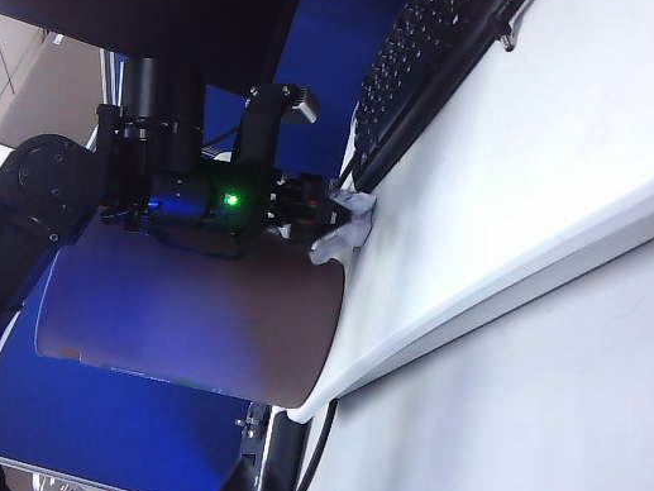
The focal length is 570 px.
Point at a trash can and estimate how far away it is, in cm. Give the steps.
Position in the image: (189, 310)
Endpoints: (52, 273), (333, 333)
Span in pixels = sqrt((333 - 52)^2 + (333 - 273)^2) = 287 px
Actual span ≈ 25.2 cm
Distance from the camera = focal length * actual span / span in pixels = 570 * 25.2 / 287 = 50.0 cm
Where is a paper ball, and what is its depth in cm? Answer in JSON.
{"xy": [345, 227], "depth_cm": 52.6}
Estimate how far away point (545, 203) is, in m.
0.266
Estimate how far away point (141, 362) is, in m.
0.523
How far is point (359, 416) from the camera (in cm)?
56.0
